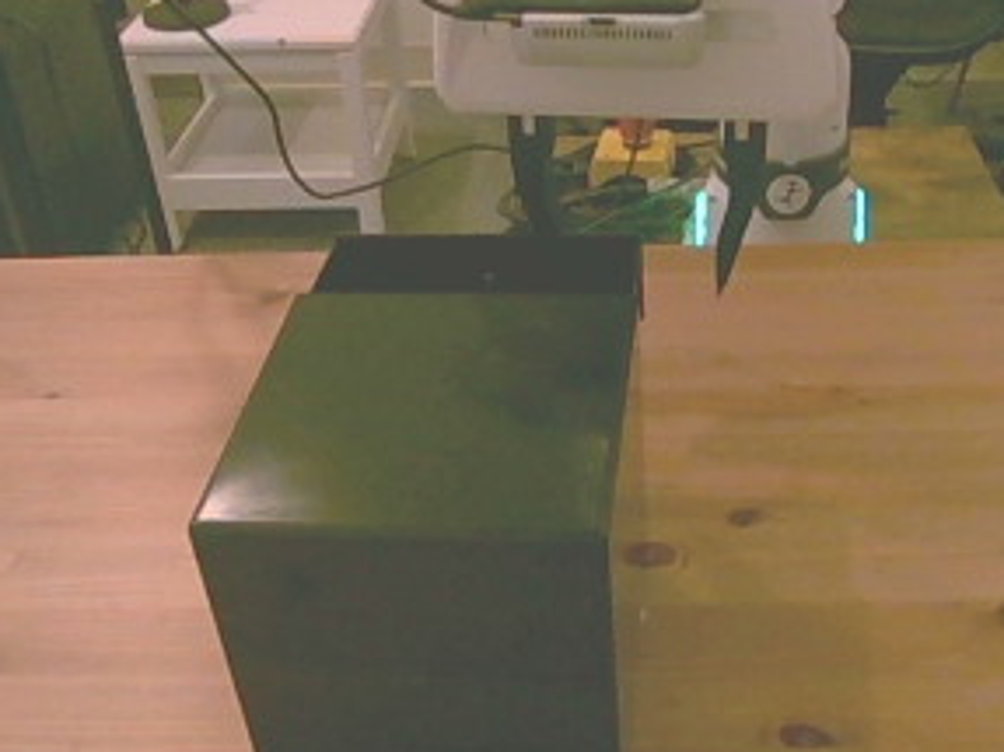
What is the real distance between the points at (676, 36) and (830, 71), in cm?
7.4
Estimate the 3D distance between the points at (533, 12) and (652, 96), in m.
0.07
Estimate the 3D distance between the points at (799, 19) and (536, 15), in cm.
12.5
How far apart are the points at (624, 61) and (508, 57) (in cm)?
5.7
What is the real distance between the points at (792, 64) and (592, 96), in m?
0.10
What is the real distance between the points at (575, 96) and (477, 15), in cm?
6.1
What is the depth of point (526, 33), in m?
0.66
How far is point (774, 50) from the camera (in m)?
0.63
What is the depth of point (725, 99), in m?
0.65
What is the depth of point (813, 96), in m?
0.64
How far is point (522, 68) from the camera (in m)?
0.67
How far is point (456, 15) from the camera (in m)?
0.66
